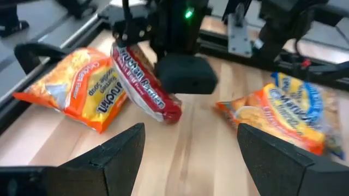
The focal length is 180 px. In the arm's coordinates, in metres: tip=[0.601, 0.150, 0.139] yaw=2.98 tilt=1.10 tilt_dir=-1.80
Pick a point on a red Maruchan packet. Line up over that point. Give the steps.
Red Maruchan packet: pixel (145, 82)
Going straight down, the gripper lands at: (168, 192)
Offset right in the picture ≈ -0.038 m
Offset up in the picture ≈ 0.093 m
Picture right, in the arm's axes = (cos(yaw), sin(yaw)) = (cos(2.98), sin(2.98)) = (-0.987, 0.161)
Picture up, in the arm's axes = (-sin(yaw), cos(yaw)) = (-0.161, -0.987)
Move = offset right × picture right + offset up × picture up = -0.038 × (-0.987, 0.161) + 0.093 × (-0.161, -0.987) = (0.023, -0.098) m
New position = tip + move = (0.601, 0.150) + (0.023, -0.098) = (0.624, 0.052) m
Length of the move = √(0.023² + (-0.098)²) = 0.101 m
Lined up already (within 0.02 m)? 0.101 ≥ 0.02, so no
